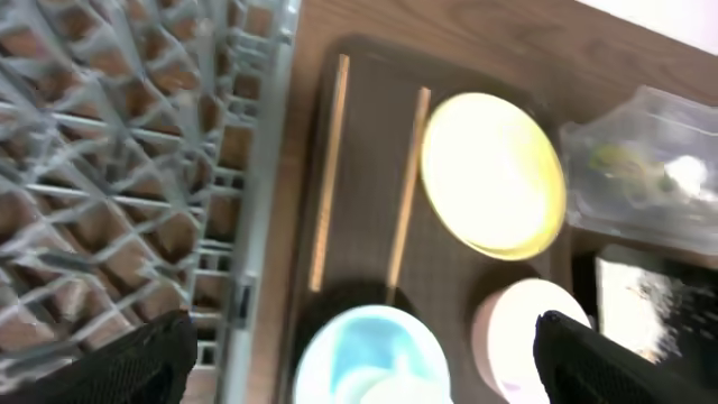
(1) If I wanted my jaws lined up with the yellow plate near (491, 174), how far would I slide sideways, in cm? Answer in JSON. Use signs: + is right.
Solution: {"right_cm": 14.7}
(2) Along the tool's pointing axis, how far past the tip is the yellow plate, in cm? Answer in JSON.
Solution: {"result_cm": 31.2}
